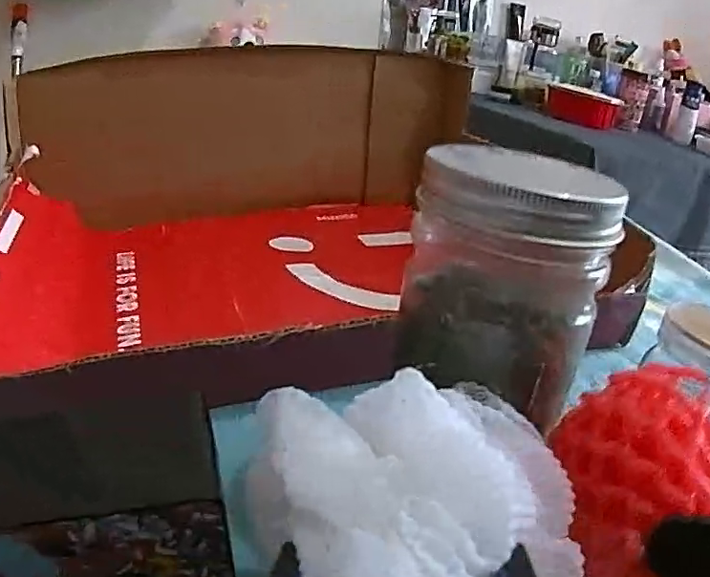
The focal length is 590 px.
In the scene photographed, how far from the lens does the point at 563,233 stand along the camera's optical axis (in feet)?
0.45

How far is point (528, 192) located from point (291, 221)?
351mm

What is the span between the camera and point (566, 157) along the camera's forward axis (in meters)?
0.90

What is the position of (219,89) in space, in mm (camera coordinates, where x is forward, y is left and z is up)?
(435, 106, 159)

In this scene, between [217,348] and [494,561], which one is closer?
[494,561]

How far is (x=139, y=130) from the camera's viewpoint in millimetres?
426

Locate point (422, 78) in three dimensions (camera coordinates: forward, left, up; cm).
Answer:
(48.6, -5.5, 18.4)

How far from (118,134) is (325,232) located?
0.18 metres

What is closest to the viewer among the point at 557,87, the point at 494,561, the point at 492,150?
the point at 494,561

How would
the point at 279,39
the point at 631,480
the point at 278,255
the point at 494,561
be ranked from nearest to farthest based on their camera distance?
the point at 494,561 → the point at 631,480 → the point at 278,255 → the point at 279,39

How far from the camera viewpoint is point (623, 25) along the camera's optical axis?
1515 mm

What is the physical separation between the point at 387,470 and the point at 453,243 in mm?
62

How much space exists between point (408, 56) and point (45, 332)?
35.6cm

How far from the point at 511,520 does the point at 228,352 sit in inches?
5.88

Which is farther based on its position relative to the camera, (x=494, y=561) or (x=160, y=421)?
(x=160, y=421)

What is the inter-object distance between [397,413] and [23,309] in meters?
0.24

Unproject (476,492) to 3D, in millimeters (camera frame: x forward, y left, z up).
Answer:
(109, -24, -40)

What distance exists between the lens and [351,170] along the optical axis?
1.651 feet

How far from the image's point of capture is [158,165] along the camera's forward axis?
1.454ft

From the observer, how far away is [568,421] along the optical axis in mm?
146

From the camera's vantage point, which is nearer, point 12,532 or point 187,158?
point 12,532

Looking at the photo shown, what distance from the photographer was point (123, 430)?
0.14m

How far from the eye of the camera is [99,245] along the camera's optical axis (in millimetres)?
418
